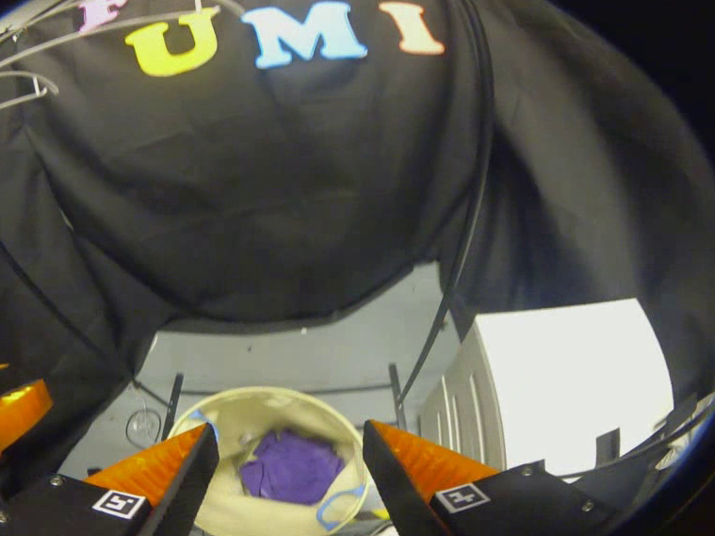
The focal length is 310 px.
> Check which of point (x=139, y=368) and point (x=166, y=421) is farther from the camera. Answer in a sentence.
From the camera's viewpoint, the farther of point (x=139, y=368) and point (x=166, y=421) is point (x=139, y=368).
> Check which of point (x=44, y=194) and point (x=468, y=381) is farther from the camera. Answer in a sentence.
From the camera's viewpoint, the farther of point (x=44, y=194) and point (x=468, y=381) is point (x=44, y=194).
> what depth is point (x=105, y=238) at
Answer in a sentence.
The depth of point (x=105, y=238) is 90.5 centimeters.
